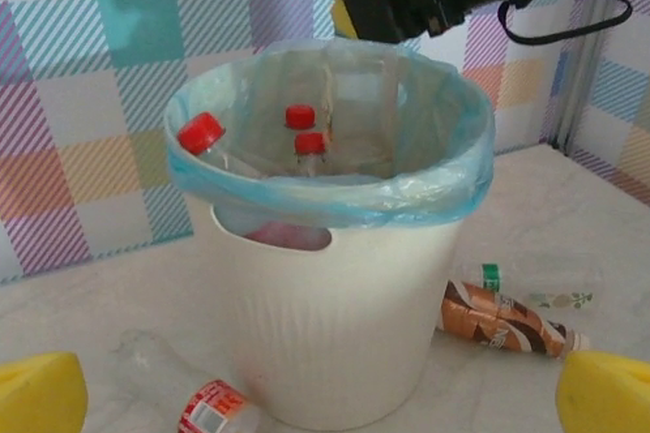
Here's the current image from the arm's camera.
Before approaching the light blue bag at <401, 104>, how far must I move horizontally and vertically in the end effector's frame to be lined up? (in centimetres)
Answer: 8 cm to the right, 8 cm down
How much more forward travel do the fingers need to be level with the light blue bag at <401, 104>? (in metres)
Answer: around 0.43 m
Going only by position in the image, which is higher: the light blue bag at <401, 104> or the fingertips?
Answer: the light blue bag at <401, 104>
